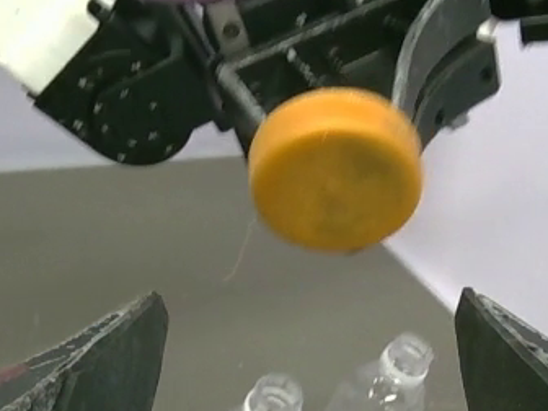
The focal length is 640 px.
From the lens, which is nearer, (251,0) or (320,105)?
(320,105)

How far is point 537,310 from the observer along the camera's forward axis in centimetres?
76.4

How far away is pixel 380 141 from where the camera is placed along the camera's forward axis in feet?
0.439

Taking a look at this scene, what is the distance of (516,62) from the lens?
0.762 metres

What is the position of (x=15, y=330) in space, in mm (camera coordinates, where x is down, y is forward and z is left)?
(112, 587, 230)

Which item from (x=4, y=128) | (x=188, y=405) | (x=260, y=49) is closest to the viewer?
(x=260, y=49)

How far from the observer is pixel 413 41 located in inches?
7.91

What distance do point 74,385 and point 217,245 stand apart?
2.251 feet

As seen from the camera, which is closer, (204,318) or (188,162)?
(204,318)

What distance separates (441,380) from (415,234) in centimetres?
24.9

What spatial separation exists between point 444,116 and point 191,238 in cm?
57.7

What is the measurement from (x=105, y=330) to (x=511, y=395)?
0.238ft

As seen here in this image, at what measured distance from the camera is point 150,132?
30.9 centimetres

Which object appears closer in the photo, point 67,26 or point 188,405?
point 67,26

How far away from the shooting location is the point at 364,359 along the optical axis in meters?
0.699

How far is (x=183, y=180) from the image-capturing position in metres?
0.879

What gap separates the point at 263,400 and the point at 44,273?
15.14 inches

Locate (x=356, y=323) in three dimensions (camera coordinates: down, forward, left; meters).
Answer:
(0.139, 0.746, -0.098)

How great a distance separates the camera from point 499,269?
2.627 feet

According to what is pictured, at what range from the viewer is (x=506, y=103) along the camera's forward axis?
777 mm

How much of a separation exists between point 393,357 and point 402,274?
463 mm

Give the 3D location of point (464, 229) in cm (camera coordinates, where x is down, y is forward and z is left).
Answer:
(3.2, 83.7, -25.4)

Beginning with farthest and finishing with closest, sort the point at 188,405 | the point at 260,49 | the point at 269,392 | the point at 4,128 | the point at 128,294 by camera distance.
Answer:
the point at 4,128
the point at 128,294
the point at 188,405
the point at 269,392
the point at 260,49
